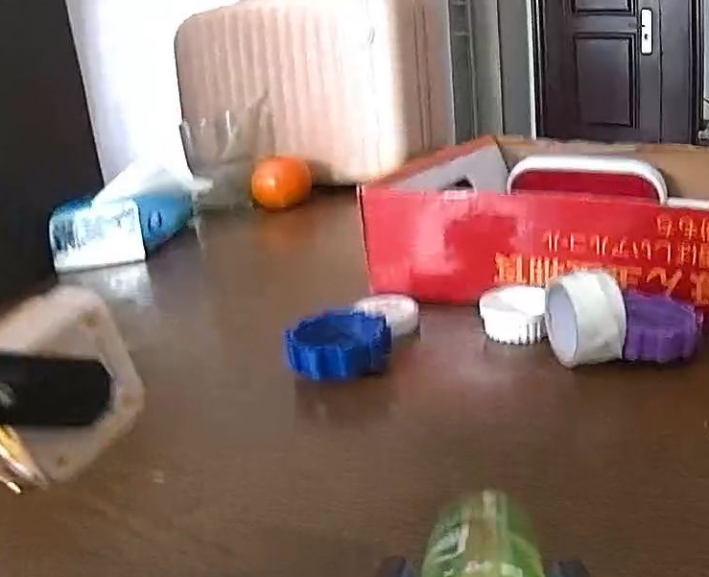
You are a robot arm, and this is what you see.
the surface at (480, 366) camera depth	34.3 centimetres
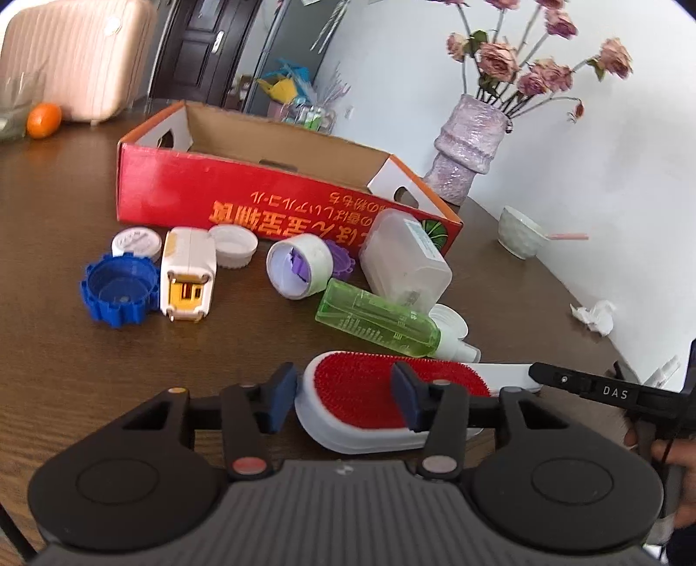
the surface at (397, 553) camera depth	3.7 centimetres
